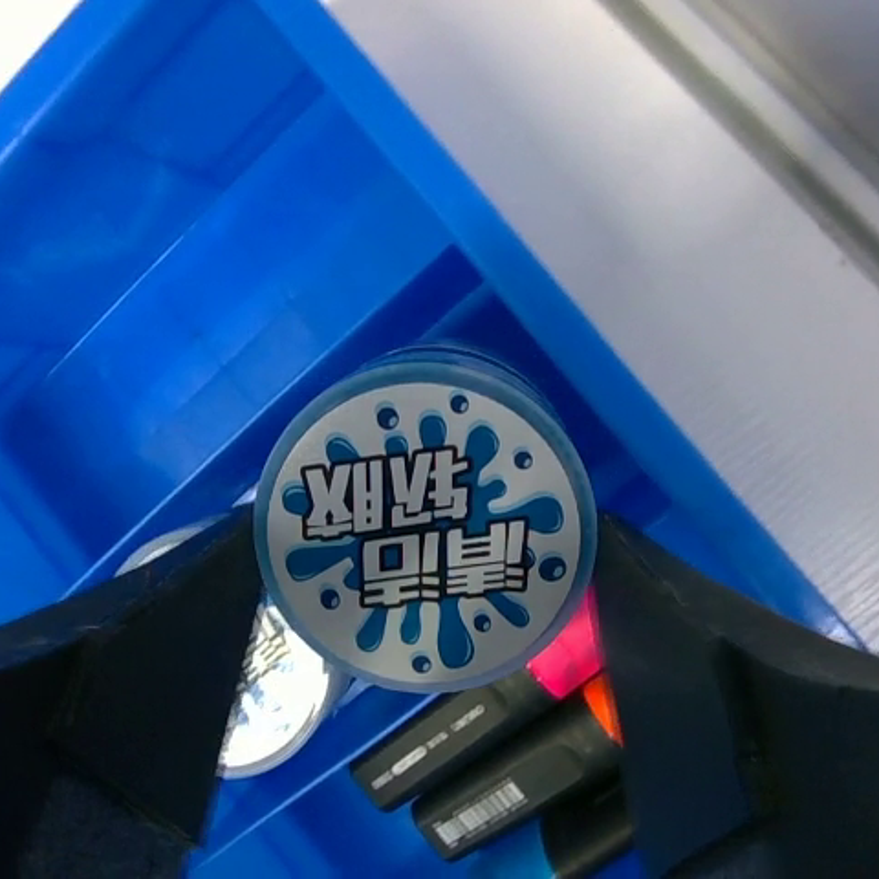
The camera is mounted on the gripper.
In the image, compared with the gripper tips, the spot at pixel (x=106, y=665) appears lower.
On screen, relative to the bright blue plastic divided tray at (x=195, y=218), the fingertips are lower.
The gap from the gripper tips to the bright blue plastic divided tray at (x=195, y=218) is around 154 mm.
